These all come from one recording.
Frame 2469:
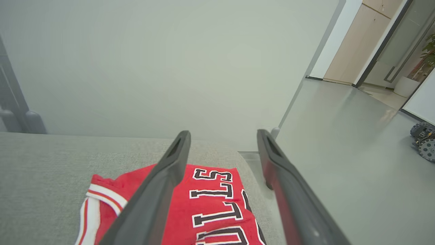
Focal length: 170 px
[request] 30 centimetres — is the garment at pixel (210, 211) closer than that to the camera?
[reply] yep
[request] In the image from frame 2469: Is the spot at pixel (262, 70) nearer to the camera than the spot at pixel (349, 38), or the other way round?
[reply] That's the spot at pixel (262, 70).
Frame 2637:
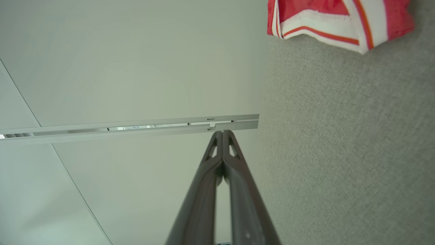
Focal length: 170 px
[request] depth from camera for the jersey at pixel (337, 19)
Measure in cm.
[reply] The camera is 12.1 centimetres from the jersey at pixel (337, 19).
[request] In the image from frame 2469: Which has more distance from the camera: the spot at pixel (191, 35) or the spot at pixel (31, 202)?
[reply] The spot at pixel (191, 35) is further.
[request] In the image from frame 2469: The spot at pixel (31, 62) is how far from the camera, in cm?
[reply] 46.8 centimetres or so.
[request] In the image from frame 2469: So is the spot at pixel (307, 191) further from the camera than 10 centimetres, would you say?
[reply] nope
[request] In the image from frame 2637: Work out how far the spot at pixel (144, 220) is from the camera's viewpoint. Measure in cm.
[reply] About 103.7 centimetres from the camera.
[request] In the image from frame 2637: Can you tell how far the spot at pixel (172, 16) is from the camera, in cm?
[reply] It's 56.5 centimetres away.
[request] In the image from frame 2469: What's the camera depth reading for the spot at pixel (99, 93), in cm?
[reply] Around 56.2 centimetres.
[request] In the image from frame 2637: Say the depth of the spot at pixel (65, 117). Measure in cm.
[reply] The spot at pixel (65, 117) sits about 71.4 centimetres away.
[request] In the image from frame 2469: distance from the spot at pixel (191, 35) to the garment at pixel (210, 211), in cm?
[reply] ~49.7 centimetres
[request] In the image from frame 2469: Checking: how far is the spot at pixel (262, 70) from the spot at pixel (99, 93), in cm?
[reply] That's roughly 58.6 centimetres.
